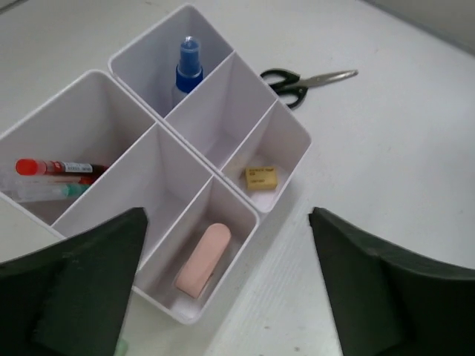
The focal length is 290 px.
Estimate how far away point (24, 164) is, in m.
0.16
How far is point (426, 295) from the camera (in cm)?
5.9
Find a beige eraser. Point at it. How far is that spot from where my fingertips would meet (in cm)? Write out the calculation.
Where the fingertips would meet: pixel (228, 213), depth ≈ 14.9 cm
Beige eraser: pixel (195, 274), depth ≈ 23.2 cm
Forward = object depth - fingertip depth = 23.2 - 14.9 = 8.3 cm
Right of the fingertips ≈ -2.9 cm
Down from the fingertips ≈ 5.7 cm
Distance = sqrt(forward^2 + right^2 + down^2) = sqrt(8.3^2 + (-2.9)^2 + 5.7^2) = 10.5 cm
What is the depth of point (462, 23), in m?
0.52
